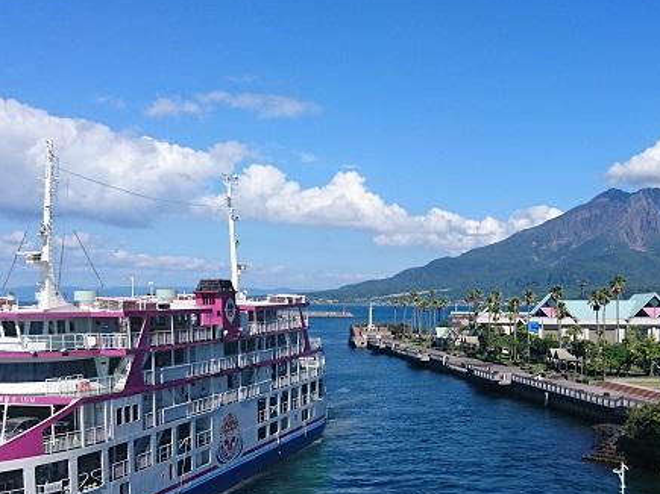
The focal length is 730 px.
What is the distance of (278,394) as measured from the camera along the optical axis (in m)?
55.8

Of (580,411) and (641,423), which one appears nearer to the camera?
(641,423)

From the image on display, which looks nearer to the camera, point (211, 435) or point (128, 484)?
point (128, 484)

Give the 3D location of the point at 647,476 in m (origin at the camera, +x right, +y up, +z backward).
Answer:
(22.14, -16.19, -47.37)

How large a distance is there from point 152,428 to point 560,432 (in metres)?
41.5

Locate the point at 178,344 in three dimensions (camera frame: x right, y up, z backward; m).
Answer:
(-8.28, -5.63, -43.05)

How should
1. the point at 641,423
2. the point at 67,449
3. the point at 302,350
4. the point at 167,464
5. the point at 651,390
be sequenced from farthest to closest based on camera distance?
the point at 651,390 → the point at 302,350 → the point at 641,423 → the point at 167,464 → the point at 67,449

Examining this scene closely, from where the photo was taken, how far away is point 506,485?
1872 inches

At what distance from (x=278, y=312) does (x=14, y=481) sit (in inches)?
1034

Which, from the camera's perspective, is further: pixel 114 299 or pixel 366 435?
pixel 366 435

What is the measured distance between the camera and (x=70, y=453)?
34.8 m

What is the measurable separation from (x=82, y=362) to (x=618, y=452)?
38106 millimetres

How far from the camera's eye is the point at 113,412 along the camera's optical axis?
124ft

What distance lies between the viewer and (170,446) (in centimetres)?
4244

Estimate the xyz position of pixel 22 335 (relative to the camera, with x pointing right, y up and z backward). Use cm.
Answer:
(-1454, -443, -3836)

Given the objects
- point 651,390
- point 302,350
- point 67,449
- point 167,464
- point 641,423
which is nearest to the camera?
point 67,449

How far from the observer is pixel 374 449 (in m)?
60.8

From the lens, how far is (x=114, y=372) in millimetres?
39967

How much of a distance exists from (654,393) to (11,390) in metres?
59.5

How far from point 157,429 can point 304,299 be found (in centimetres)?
2313

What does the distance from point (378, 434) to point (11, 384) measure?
37273mm

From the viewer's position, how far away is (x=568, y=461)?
178ft

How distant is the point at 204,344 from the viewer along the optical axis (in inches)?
1832
